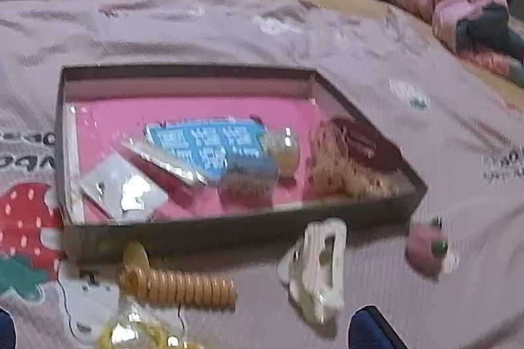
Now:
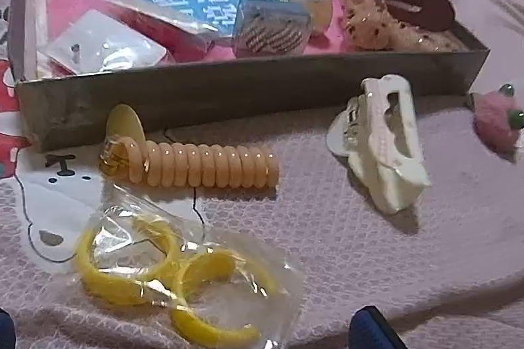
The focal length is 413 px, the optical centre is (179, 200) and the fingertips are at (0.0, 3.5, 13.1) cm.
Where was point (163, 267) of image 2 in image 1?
out of view
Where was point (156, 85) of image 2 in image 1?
[159, 229]
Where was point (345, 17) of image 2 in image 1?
[310, 161]
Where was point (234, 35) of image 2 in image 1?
[221, 180]
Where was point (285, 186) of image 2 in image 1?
[241, 303]
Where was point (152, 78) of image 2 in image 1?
[156, 226]
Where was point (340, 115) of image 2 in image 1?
[290, 251]
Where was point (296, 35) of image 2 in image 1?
[265, 183]
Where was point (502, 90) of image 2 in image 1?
[431, 223]
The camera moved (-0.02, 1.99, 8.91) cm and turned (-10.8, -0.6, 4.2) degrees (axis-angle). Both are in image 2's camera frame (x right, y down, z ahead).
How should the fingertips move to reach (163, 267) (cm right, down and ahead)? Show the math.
Match in image 1: out of view, so can't triangulate
Depth ≈ 13.8 cm
Right of the camera = (x - centre x) * depth / focal length = (163 - 179) * 13.8 / 413 = -0.5 cm
Down from the camera = (y - centre y) * depth / focal length = (267 - 200) * 13.8 / 413 = 2.2 cm
Offset = (right, down, depth) - fingertips = (-0.5, 2.2, 13.8) - (0.0, 3.5, 13.1) = (-0.5, -1.3, 0.7) cm
Between the fingers? maybe
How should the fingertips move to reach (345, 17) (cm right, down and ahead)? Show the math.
Match in image 1: (310, 161)
Lens distortion: too large to triangulate
Depth ≈ 26.1 cm
Right of the camera ≈ 12.1 cm
Down from the camera ≈ -13.2 cm
Offset = (right, down, depth) - fingertips = (12.1, -13.2, 26.1) - (0.0, 3.5, 13.1) = (12.1, -16.7, 13.0) cm
Between the fingers? no
